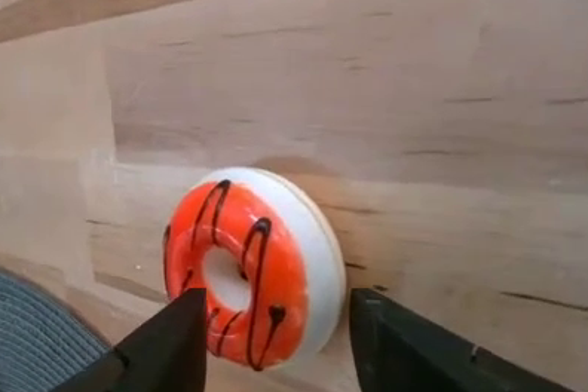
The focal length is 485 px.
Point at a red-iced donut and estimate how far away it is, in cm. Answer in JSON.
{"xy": [253, 266], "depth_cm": 11.1}
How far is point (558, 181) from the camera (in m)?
0.091
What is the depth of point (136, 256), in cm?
17.2
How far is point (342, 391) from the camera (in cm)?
13.3
